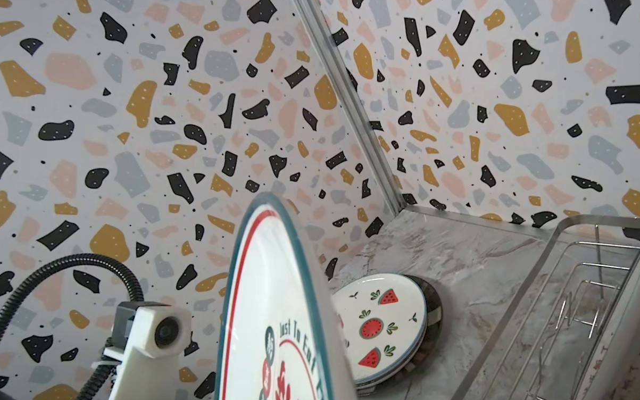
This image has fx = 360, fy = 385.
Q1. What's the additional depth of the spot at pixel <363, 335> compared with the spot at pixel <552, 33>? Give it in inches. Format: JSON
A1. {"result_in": 4.3}

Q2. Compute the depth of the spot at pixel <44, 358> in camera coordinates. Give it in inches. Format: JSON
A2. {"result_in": 25.1}

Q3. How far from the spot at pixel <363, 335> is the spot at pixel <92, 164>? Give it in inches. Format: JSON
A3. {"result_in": 20.5}

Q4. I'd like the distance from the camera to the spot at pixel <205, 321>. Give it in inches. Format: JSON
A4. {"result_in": 29.4}

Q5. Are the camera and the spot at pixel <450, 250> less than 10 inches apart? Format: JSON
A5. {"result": false}

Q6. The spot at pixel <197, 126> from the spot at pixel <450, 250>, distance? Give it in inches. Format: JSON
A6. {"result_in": 20.6}

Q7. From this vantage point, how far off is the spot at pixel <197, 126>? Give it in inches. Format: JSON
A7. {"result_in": 28.3}

